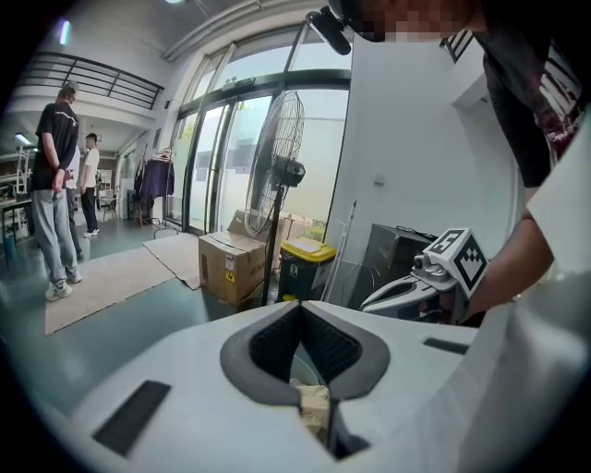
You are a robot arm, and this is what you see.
(1) Depth of pixel 211,163 from the viewer in feet? Return JSON.
Solution: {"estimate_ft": 6.0}
(2) Estimate how far from the lens pixel 173,212 is. I need it in feet. Return JSON.
Solution: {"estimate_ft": 8.2}
(3) Depth estimate for pixel 225,184, please. I need it in feet. Return JSON.
Solution: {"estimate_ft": 6.1}
(4) Let me know the depth of pixel 347,229. I need it in feet. Return JSON.
Solution: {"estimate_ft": 2.7}
(5) depth of pixel 300,217
I need it in feet. Return JSON.
Solution: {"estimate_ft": 5.2}
